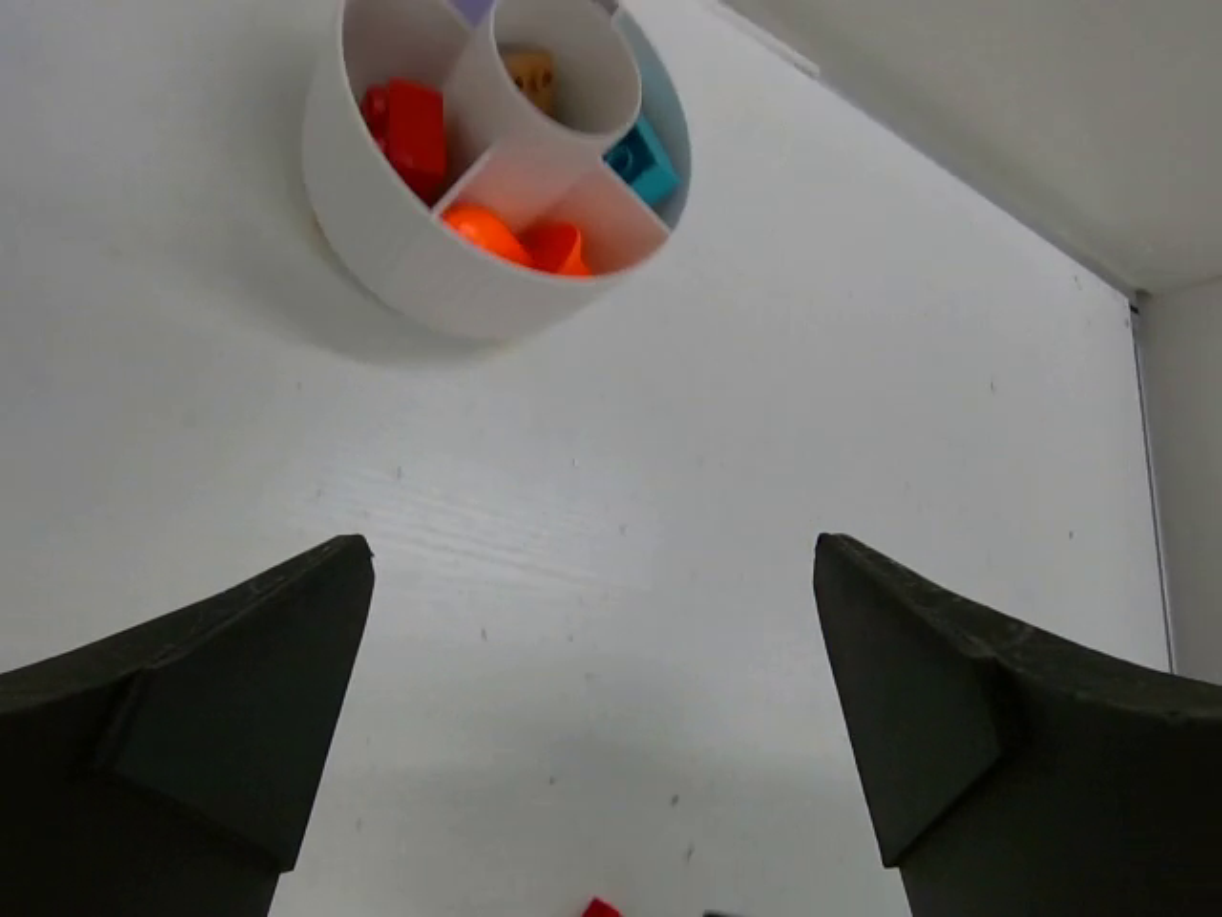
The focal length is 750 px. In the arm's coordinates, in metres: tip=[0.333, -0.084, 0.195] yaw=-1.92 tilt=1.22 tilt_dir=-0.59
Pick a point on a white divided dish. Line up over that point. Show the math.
White divided dish: at (531, 167)
Where the gripper would land: (350, 611)
Gap right in the picture ≈ 0.029 m
Gap up in the picture ≈ 0.159 m
Picture right, in the arm's axes = (cos(yaw), sin(yaw)) = (cos(-1.92), sin(-1.92)) = (-0.342, -0.940)
Picture up, in the arm's axes = (-sin(yaw), cos(yaw)) = (0.940, -0.342)
Move = gap right · picture right + gap up · picture up = 0.029 · (-0.342, -0.940) + 0.159 · (0.940, -0.342) = (0.140, -0.082) m
Target = tip + move = (0.333, -0.084) + (0.140, -0.082) = (0.473, -0.166) m
Length of the move = √(0.140² + (-0.082)²) = 0.162 m
Lined up already (within 0.02 m)? 0.162 ≥ 0.02, so no
